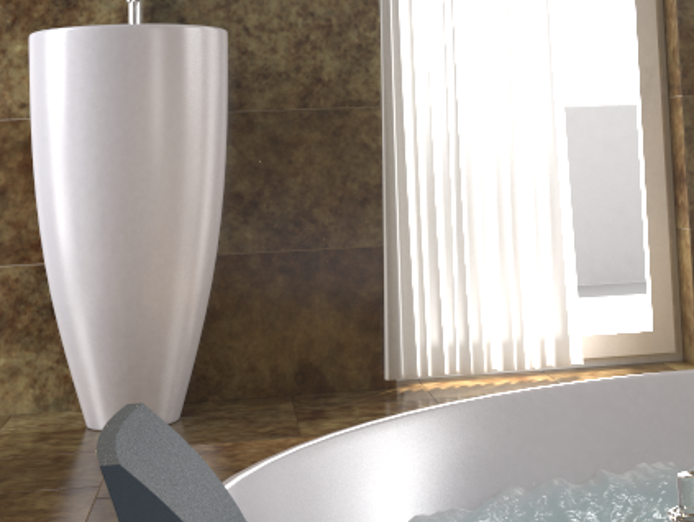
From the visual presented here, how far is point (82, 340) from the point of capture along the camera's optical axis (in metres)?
3.34

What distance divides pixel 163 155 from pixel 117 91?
0.18 metres

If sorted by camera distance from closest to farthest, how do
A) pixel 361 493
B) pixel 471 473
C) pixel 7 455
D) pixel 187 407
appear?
pixel 361 493
pixel 471 473
pixel 7 455
pixel 187 407

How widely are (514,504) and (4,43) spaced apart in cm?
204

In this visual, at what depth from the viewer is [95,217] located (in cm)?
325

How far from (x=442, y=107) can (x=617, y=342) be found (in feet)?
2.67

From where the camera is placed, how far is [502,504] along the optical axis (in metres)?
2.13

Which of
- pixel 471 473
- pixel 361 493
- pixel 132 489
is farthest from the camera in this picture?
pixel 471 473

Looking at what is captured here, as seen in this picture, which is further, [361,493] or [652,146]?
[652,146]

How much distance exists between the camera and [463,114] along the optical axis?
3.67 m

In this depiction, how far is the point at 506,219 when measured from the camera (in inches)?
146

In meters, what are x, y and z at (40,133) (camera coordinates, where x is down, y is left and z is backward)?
(-0.29, 0.69, -3.31)

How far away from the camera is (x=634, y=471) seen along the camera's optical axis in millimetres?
2303

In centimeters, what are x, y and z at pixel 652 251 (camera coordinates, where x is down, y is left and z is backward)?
(-2, -83, -388)

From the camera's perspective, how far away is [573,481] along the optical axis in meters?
2.27

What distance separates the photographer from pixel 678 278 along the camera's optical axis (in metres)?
3.92

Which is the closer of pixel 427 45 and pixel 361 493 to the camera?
pixel 361 493

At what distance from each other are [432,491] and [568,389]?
347mm

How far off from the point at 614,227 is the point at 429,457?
4383 millimetres

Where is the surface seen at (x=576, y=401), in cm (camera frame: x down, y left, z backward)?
(22, -37, -235)

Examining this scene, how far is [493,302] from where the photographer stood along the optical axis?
3750 millimetres

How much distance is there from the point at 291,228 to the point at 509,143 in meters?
0.60

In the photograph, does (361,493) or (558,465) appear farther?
(558,465)
